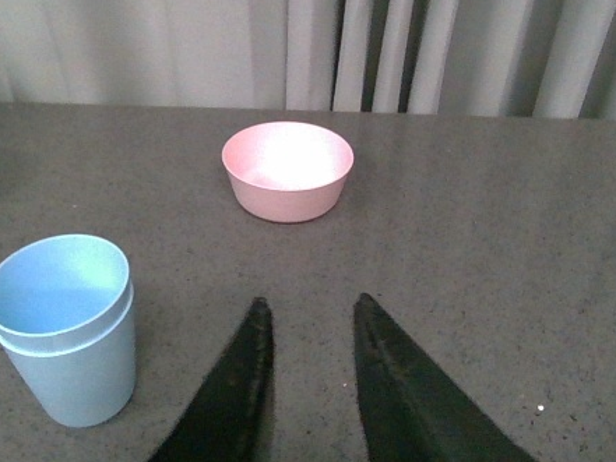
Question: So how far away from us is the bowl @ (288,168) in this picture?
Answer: Close to 560 millimeters.

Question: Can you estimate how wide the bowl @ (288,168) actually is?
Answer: Roughly 112 millimeters.

